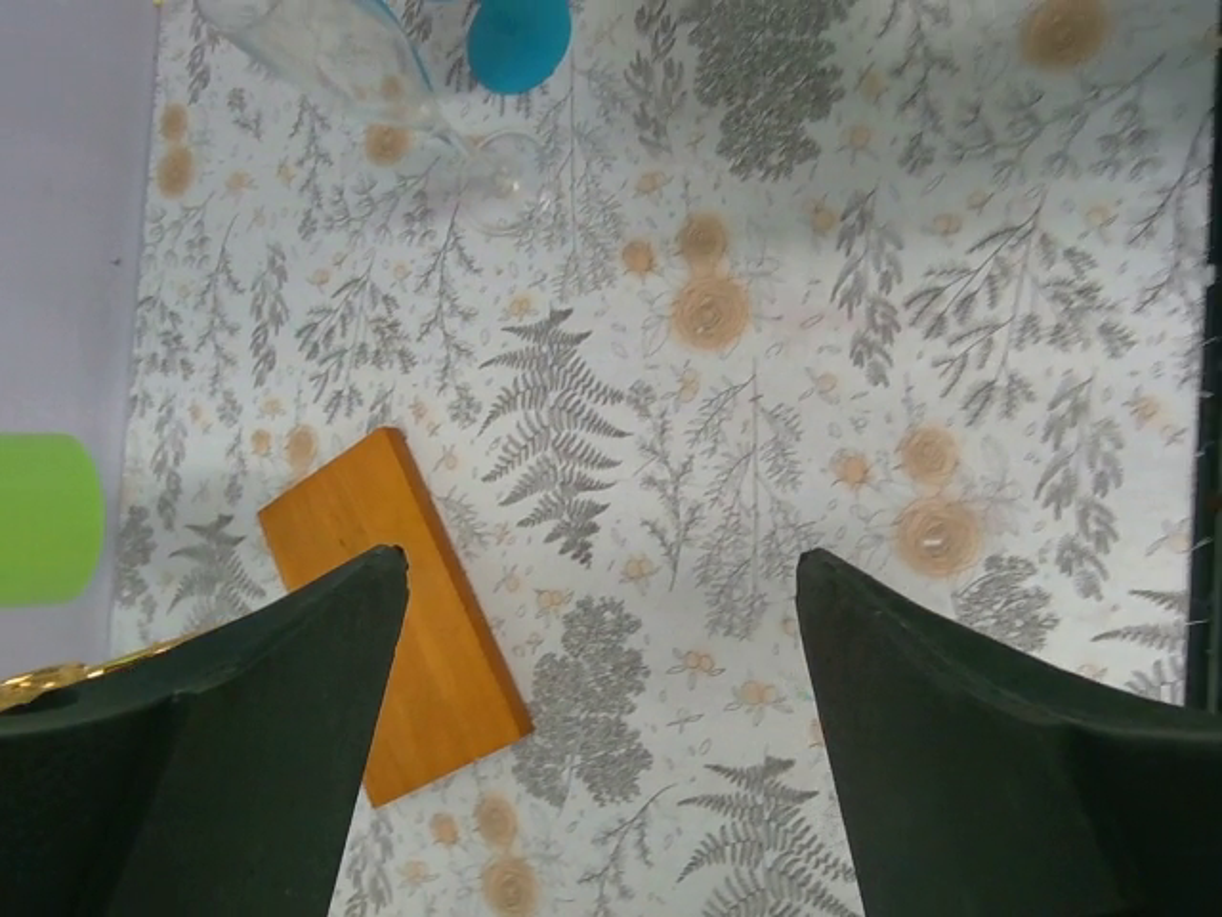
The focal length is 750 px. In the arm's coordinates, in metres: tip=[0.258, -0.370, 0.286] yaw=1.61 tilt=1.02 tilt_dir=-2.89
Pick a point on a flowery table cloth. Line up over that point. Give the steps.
Flowery table cloth: at (854, 291)
Where the gripper would land: (770, 554)
Error right in the picture ≈ 0.050 m
Error up in the picture ≈ 0.140 m
Picture right, in the arm's axes = (cos(yaw), sin(yaw)) = (cos(1.61), sin(1.61)) = (-0.039, 0.999)
Picture up, in the arm's axes = (-sin(yaw), cos(yaw)) = (-0.999, -0.039)
Move = error right * picture right + error up * picture up = 0.050 * (-0.039, 0.999) + 0.140 * (-0.999, -0.039) = (-0.142, 0.044) m
Target = tip + move = (0.258, -0.370) + (-0.142, 0.044) = (0.116, -0.326) m
Length of the move = sqrt((-0.142)^2 + 0.044^2) = 0.149 m
Lined up already (within 0.02 m)? 0.149 >= 0.02, so no
